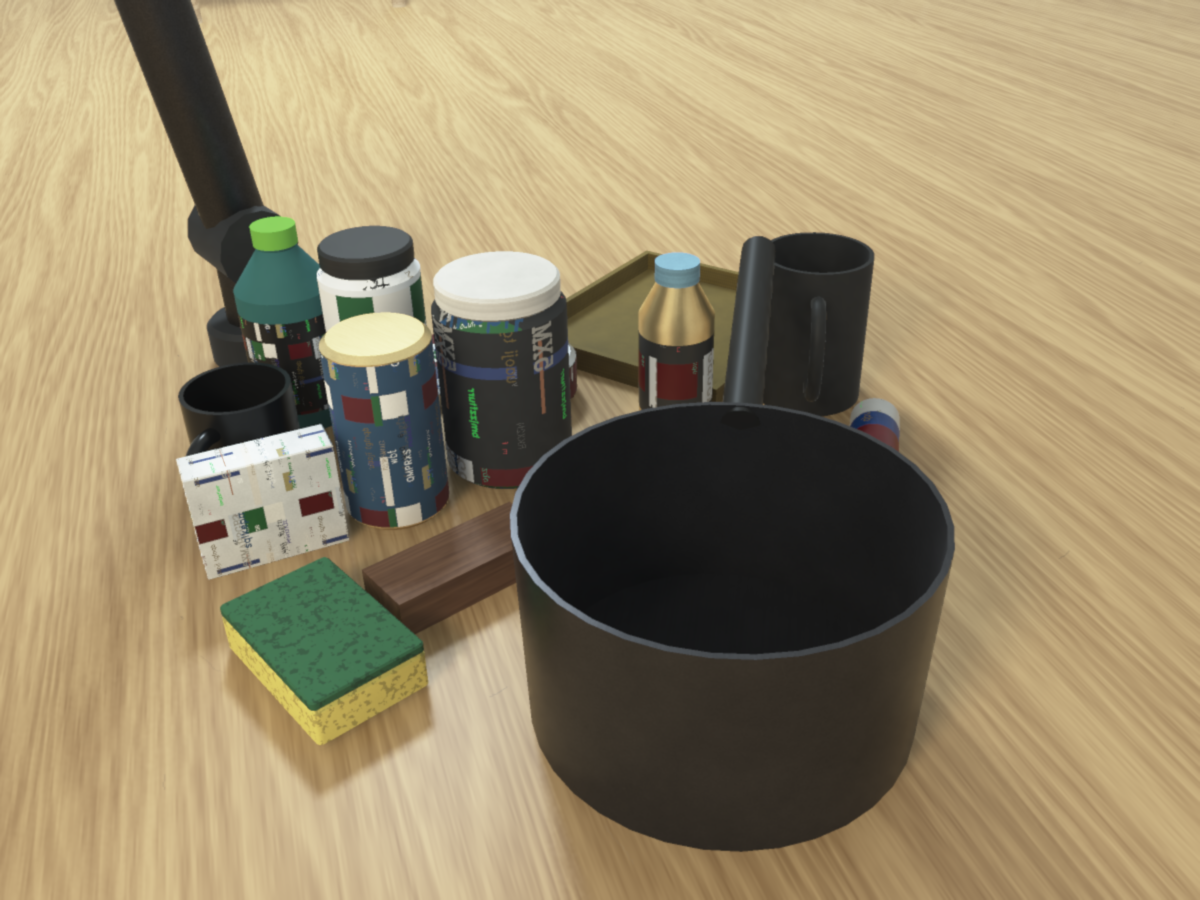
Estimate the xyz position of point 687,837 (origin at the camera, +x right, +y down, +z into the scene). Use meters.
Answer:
(0.038, 0.170, 0.491)

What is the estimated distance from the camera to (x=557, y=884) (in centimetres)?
48.0

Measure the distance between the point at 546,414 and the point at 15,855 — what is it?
1.220ft

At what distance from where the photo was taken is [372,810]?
0.516 metres

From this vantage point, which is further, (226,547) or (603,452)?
(226,547)

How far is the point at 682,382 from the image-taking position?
76.3 centimetres

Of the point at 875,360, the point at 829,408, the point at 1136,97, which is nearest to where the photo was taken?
the point at 829,408

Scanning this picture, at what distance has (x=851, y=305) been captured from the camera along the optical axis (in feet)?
2.521

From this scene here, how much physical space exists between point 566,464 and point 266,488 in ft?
0.636

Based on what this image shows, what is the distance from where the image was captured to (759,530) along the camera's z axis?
0.631 meters

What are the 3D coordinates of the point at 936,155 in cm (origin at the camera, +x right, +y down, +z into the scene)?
(39.4, -34.5, 131.5)

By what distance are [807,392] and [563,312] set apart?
0.183m

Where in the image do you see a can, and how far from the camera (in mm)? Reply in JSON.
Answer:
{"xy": [386, 419], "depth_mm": 656}

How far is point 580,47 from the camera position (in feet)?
6.017

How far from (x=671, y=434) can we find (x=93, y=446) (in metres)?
0.442

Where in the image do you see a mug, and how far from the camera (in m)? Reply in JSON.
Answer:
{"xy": [818, 322], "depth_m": 0.740}

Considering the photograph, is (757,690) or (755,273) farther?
(755,273)

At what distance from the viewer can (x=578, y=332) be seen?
92.8cm

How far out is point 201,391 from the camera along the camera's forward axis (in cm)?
72.4
